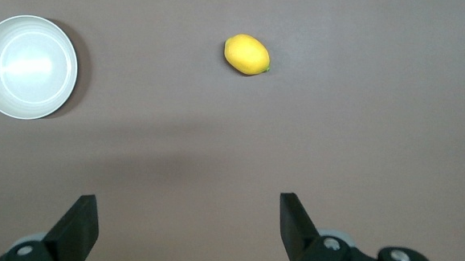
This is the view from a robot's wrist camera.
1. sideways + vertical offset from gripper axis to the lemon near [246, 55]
Right 7.9 cm, up 6.7 cm
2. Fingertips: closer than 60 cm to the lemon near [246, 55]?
Yes
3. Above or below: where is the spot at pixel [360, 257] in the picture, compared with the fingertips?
Below
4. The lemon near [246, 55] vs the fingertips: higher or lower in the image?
Higher
